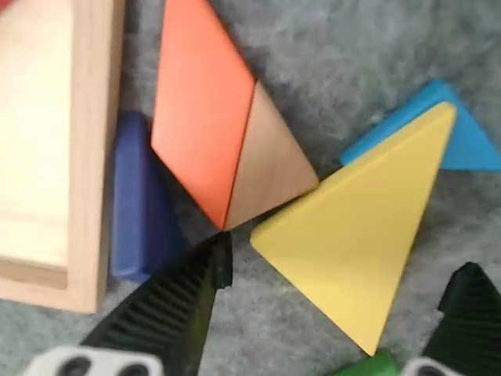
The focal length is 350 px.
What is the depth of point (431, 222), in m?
0.121
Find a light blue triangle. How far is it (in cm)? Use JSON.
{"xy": [470, 144], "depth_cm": 10.3}
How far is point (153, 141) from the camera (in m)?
0.103
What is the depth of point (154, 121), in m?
0.101
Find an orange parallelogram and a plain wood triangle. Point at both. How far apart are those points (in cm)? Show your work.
Orange parallelogram: at (200, 133), depth ≈ 10.1 cm
Plain wood triangle: at (270, 164), depth ≈ 10.4 cm
Difference across the image ≈ 2.2 cm
Depth difference = 10.4 - 10.1 = 0.3 cm
Distance = √(difference across the image² + depth difference²) = √(2.2² + 0.3²) = 2.2 cm
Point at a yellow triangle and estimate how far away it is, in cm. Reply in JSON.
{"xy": [359, 234], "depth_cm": 11.3}
